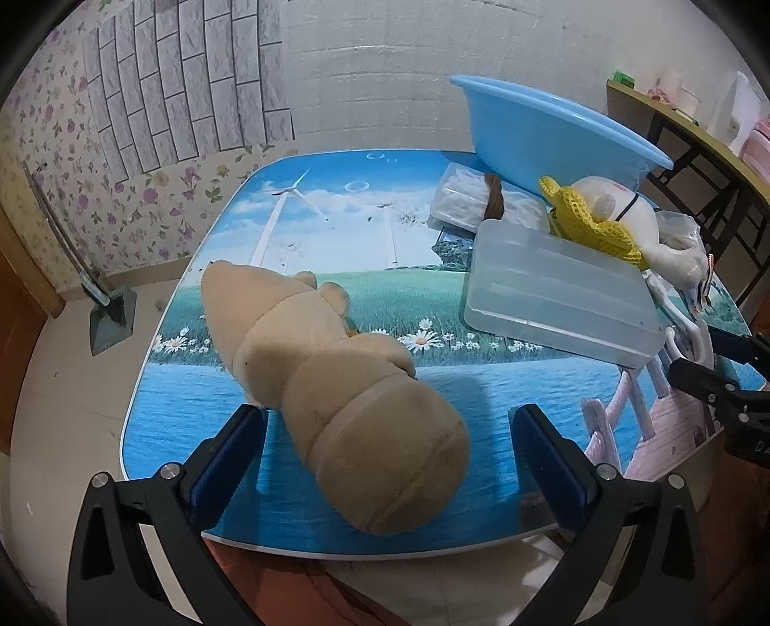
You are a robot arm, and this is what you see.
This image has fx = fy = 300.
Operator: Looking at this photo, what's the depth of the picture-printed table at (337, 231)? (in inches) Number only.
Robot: 7.5
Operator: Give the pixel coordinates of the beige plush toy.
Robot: (346, 385)
